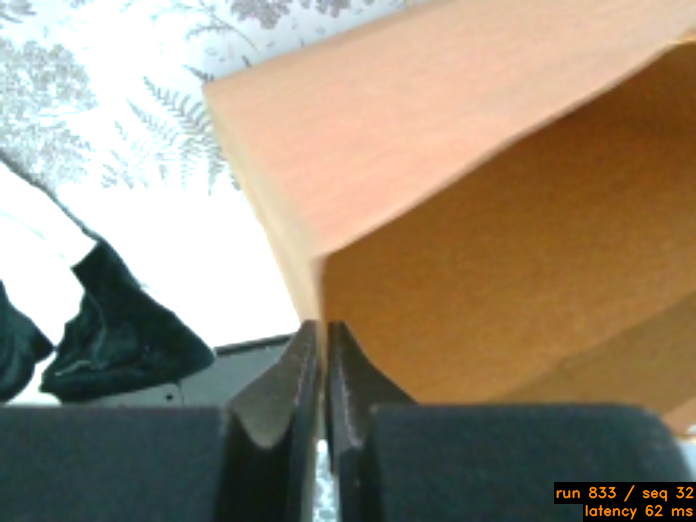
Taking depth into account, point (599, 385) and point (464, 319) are 6.8 cm apart.
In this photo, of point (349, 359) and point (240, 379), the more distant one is point (240, 379).
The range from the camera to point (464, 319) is 24.6 cm.
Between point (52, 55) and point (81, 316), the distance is 18.1 cm.
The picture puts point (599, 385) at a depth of 19.3 cm.
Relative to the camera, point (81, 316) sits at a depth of 37.0 cm.
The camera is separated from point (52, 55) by 34.2 cm.
